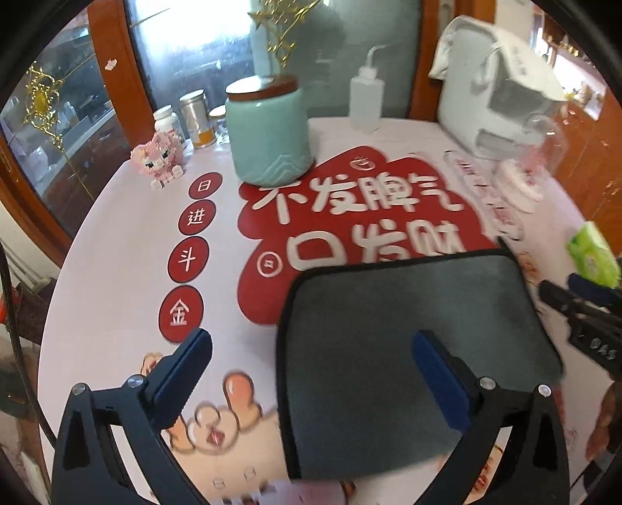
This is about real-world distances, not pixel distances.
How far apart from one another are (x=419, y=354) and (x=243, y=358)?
14.6 cm

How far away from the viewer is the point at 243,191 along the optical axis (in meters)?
0.309

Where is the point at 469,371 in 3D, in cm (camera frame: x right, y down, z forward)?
(6.2, 4.2, 7.0)

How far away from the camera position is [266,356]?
191mm

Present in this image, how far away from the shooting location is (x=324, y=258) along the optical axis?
0.801 ft

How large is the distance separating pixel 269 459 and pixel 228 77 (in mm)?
599

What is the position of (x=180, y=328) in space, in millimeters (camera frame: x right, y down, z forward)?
(-126, 64, 205)

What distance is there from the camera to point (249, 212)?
285 mm

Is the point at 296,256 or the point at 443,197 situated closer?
the point at 296,256

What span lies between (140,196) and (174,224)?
0.136 metres

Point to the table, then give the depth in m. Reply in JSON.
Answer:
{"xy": [128, 233], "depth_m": 0.280}

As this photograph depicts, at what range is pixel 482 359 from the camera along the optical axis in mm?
162

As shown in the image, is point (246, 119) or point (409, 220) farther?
point (409, 220)

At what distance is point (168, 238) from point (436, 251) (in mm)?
326

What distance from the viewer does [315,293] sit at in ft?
0.689

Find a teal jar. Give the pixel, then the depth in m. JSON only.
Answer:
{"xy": [268, 132], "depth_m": 0.238}

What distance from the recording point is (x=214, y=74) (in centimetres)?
34.7

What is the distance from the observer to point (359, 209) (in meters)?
0.281

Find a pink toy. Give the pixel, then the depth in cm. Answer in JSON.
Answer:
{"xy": [159, 159], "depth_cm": 30.0}

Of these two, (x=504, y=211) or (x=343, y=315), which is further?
(x=504, y=211)

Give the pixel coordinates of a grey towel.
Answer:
[411,333]
